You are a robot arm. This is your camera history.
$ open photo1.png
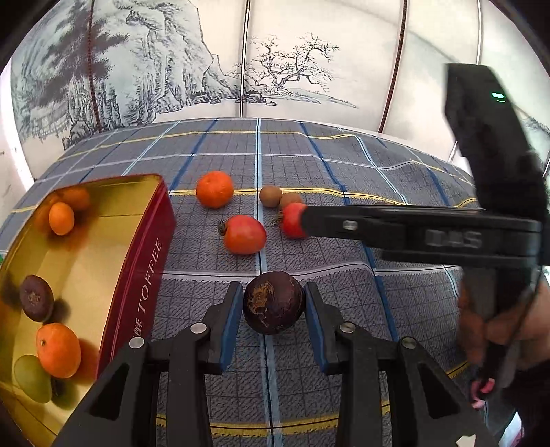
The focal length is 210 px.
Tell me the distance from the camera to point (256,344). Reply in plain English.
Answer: Point (256,344) has a depth from the camera of 12.1cm.
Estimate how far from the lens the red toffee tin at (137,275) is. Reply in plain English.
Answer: The range from the camera to the red toffee tin at (137,275) is 10.7cm.
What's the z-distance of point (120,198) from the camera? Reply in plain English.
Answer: The distance between the lens and point (120,198) is 17.2cm.
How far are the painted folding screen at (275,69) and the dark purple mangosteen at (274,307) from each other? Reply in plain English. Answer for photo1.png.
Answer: In the real scene, the painted folding screen at (275,69) and the dark purple mangosteen at (274,307) are separated by 65.0cm, point to point.
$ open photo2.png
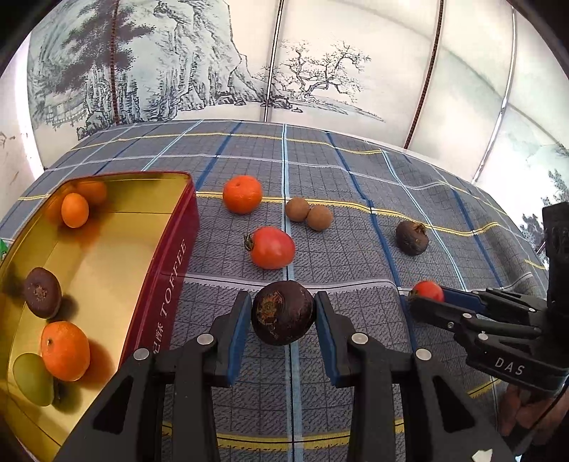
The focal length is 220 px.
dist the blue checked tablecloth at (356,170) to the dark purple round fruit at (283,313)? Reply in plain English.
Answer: The vector from the blue checked tablecloth at (356,170) to the dark purple round fruit at (283,313) has a length of 30.0cm.
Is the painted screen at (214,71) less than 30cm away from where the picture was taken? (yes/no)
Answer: No.
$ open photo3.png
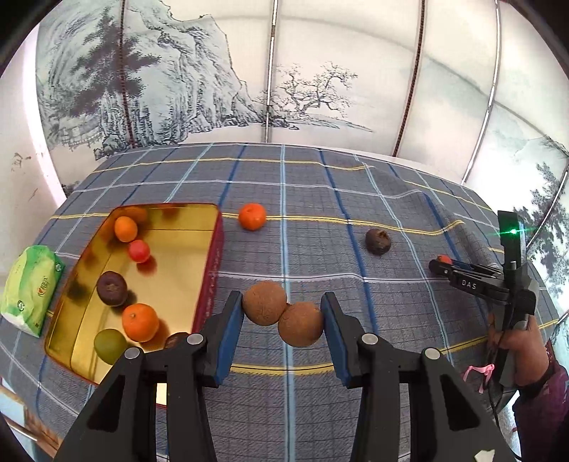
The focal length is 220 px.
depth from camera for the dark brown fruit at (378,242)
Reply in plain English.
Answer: The dark brown fruit at (378,242) lies at roughly 28.3cm from the camera.
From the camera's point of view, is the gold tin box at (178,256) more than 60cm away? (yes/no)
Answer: No.
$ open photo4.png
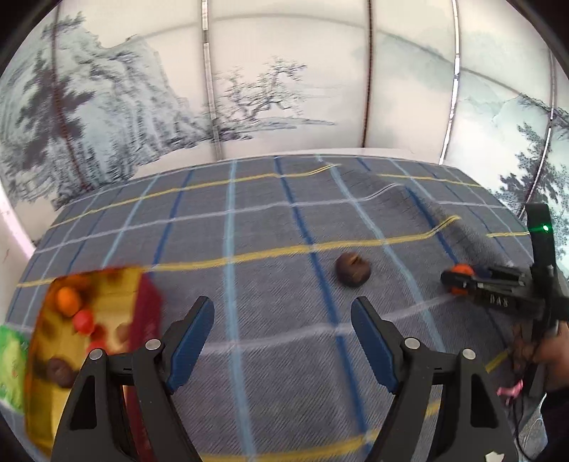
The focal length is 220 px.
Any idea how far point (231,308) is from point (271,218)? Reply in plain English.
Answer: A straight line from point (231,308) to point (271,218) would be 15.5cm long.
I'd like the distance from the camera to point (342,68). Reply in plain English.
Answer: The depth of point (342,68) is 49.6cm.
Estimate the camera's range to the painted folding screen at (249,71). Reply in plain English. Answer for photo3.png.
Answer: From the lens, the painted folding screen at (249,71) is about 52.3cm away.
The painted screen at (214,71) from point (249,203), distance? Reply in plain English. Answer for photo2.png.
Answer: The vector from the painted screen at (214,71) to point (249,203) has a length of 53.8cm.
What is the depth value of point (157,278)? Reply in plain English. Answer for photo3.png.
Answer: By my estimate, point (157,278) is 23.5cm from the camera.
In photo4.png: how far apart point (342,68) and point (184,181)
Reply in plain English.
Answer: Taking depth into account, point (342,68) and point (184,181) are 56.8cm apart.
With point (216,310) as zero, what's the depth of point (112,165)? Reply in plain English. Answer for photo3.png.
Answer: The front-to-back separation from point (216,310) back to point (112,165) is 25.8cm.
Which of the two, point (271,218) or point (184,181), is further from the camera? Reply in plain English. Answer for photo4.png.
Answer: Given point (271,218) and point (184,181), the farther one from the lens is point (184,181).
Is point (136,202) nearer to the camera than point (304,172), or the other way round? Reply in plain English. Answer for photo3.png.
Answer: Depth-wise, of point (304,172) and point (136,202), the nearer is point (136,202).
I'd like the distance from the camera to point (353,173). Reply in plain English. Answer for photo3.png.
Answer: Relative to the camera, point (353,173) sits at a depth of 48.0cm.
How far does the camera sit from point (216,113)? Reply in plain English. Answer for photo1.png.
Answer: The depth of point (216,113) is 56.6cm.
